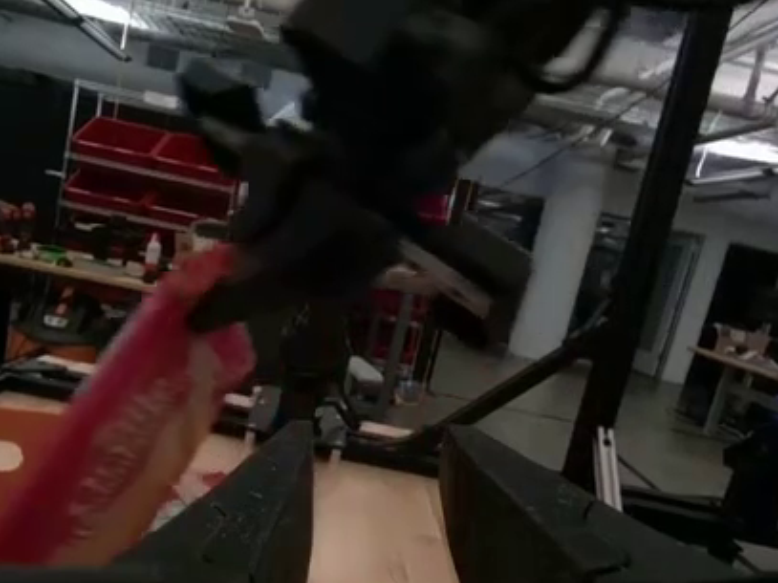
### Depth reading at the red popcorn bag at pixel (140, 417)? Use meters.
About 0.241 m

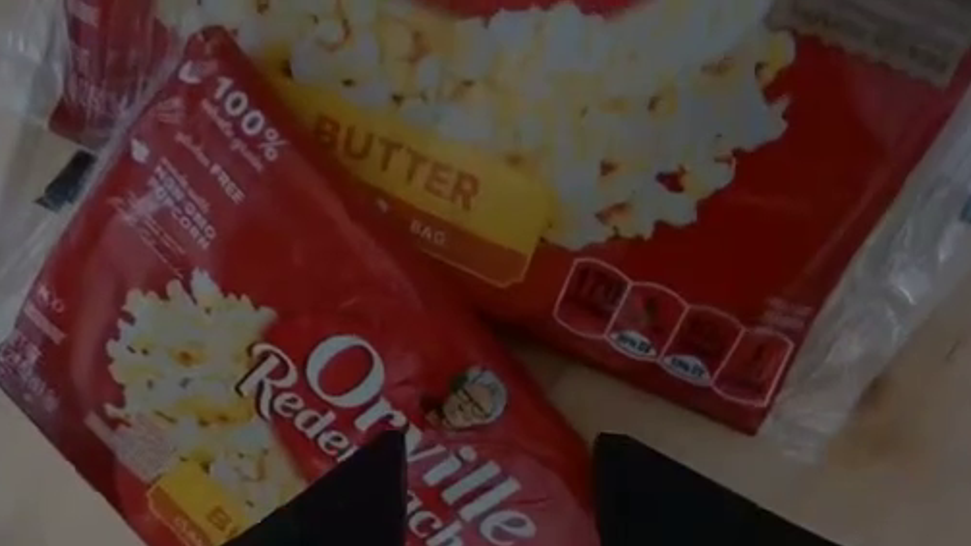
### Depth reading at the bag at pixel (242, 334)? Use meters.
About 0.122 m

